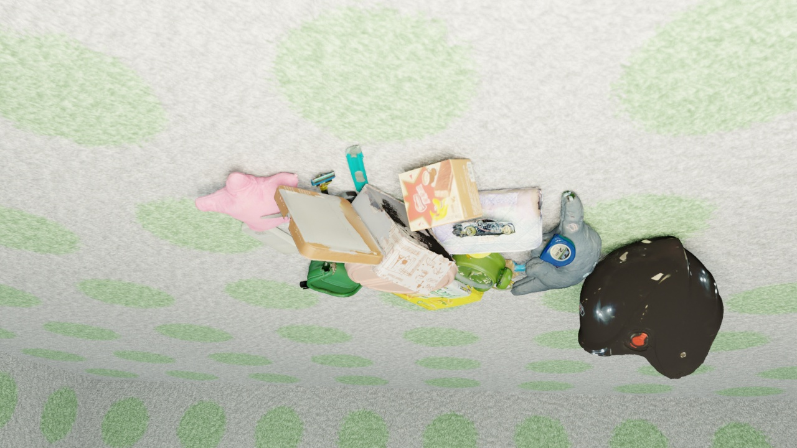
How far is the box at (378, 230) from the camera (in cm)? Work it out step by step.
Opposite edges: (277, 189), (454, 278)
Real size: about 31.4 cm
Size in pixels = sqrt((454 - 277)^2 + (278 - 189)^2) = 198 px
Focal length: about 570 px
Distance = focal length * real size / size in pixels = 570 * 31.4 / 198 = 90.4 cm
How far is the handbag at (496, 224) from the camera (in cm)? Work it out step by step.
Opposite edges: (430, 230), (542, 226)
Real size: about 19.7 cm
Size in pixels = sqrt((542 - 430)^2 + (230 - 226)^2) = 112 px
Distance = focal length * real size / size in pixels = 570 * 19.7 / 112 = 100.3 cm
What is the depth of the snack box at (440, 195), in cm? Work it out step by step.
Opposite edges: (403, 200), (476, 185)
Real size: about 11.6 cm
Size in pixels = sqrt((476 - 403)^2 + (200 - 185)^2) = 75 px
Distance = focal length * real size / size in pixels = 570 * 11.6 / 75 = 88.2 cm
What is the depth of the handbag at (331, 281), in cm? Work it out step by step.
Opposite edges: (307, 272), (361, 286)
Real size: about 12.9 cm
Size in pixels = sqrt((361 - 307)^2 + (286 - 272)^2) = 56 px
Distance = focal length * real size / size in pixels = 570 * 12.9 / 56 = 131.3 cm
